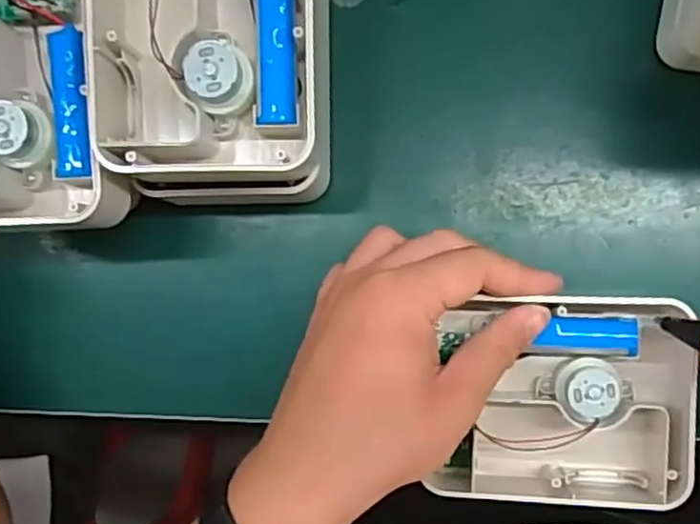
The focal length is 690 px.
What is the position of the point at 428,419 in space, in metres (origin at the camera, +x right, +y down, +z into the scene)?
(0.033, 0.066, 0.281)

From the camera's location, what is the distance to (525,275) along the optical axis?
0.317 meters

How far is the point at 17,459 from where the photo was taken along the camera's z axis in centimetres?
53.6

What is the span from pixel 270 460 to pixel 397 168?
0.172 m

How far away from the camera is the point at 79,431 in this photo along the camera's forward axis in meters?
0.614

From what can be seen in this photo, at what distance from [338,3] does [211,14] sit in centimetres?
7.6

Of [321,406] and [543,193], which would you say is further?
[543,193]

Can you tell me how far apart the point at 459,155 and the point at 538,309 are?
9.7cm

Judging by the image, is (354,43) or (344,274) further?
(354,43)

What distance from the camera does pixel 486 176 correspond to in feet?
1.219

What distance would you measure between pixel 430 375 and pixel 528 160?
0.144 m

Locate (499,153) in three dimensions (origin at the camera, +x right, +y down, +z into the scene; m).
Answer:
(0.080, -0.057, 0.372)

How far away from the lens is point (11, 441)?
0.519 m

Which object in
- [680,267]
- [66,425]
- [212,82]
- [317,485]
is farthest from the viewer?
[66,425]

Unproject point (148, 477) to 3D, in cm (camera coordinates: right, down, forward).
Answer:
(-23.1, 24.8, 77.1)

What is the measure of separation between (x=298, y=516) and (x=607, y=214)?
0.715ft

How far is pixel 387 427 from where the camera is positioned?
276 millimetres

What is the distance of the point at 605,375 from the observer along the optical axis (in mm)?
320

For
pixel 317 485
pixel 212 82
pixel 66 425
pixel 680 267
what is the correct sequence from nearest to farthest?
pixel 317 485 → pixel 212 82 → pixel 680 267 → pixel 66 425

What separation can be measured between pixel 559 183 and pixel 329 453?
0.189 meters

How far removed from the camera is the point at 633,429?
1.117 ft

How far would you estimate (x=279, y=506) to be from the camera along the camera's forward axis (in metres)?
0.280

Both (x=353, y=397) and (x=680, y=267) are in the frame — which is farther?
(x=680, y=267)
